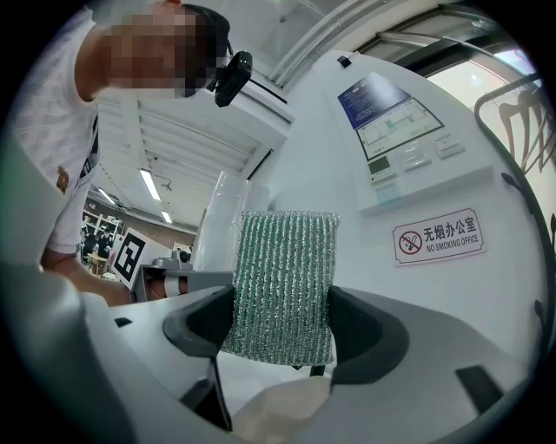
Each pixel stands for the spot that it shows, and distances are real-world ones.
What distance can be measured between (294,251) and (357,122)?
0.716m

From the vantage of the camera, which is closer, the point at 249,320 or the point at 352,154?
the point at 249,320

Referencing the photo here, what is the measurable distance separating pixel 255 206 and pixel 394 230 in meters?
0.722

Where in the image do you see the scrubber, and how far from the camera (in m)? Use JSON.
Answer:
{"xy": [280, 298], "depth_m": 0.074}

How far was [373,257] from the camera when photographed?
13.64 inches

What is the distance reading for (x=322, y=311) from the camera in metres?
0.073

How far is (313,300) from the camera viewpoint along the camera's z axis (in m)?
0.075

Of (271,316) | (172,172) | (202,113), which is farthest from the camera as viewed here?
(172,172)

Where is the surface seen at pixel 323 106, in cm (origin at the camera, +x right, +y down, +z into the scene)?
(35.7, -94.1, 82.9)

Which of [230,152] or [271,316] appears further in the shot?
[230,152]

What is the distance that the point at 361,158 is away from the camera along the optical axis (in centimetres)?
42.4

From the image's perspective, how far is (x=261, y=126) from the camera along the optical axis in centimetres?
111.1

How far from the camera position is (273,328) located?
0.222ft

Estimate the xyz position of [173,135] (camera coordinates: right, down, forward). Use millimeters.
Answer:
(-1533, -1246, 1374)

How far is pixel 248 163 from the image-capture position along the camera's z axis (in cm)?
187.8

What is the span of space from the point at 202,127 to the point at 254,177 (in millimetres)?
974

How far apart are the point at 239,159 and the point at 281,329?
86.38 inches

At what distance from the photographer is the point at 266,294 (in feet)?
0.255
